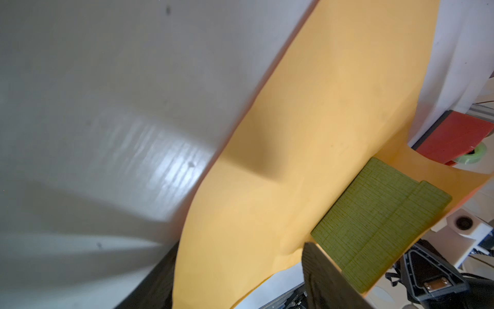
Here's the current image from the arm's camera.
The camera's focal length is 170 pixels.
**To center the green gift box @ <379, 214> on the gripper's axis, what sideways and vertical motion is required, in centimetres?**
right by 15.4 cm and down by 5.8 cm

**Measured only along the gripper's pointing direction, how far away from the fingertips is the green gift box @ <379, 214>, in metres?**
0.084 m

